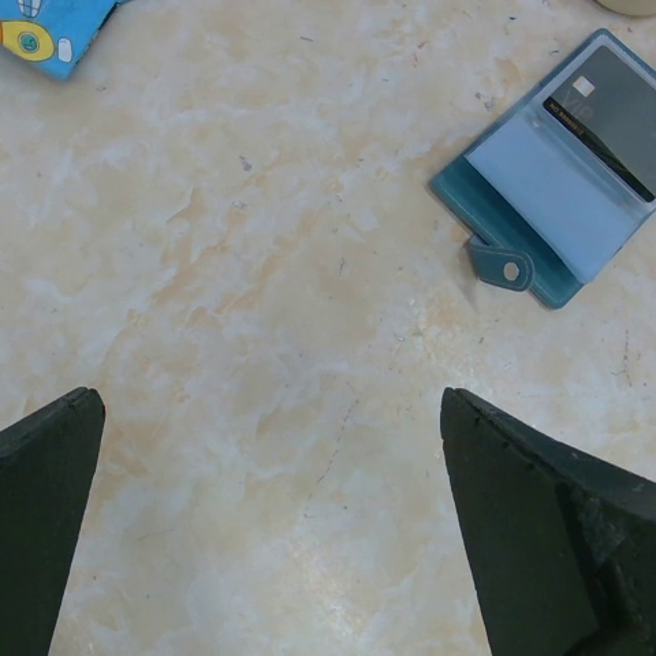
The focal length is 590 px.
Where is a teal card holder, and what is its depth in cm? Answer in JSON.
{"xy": [555, 185], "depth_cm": 33.5}
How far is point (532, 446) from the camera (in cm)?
10.3
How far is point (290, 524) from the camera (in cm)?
31.1
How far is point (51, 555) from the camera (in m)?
0.115
